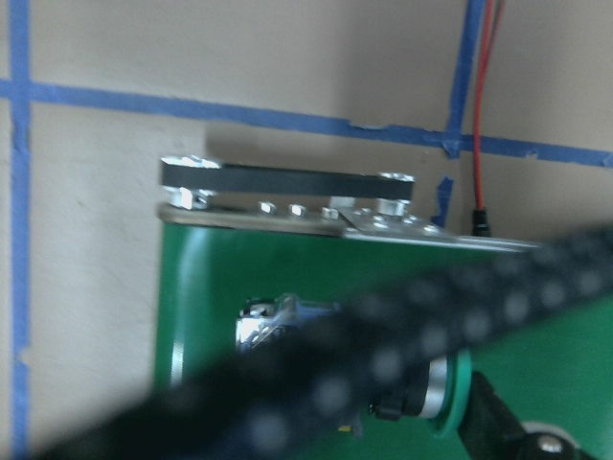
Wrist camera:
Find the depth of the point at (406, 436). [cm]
21.7 centimeters
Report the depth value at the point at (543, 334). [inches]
8.6 inches
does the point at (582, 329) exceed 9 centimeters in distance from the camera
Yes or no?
yes
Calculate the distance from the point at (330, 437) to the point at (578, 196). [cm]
21.1 centimeters
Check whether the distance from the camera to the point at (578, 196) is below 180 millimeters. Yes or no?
no
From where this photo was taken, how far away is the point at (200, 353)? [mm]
205 millimeters
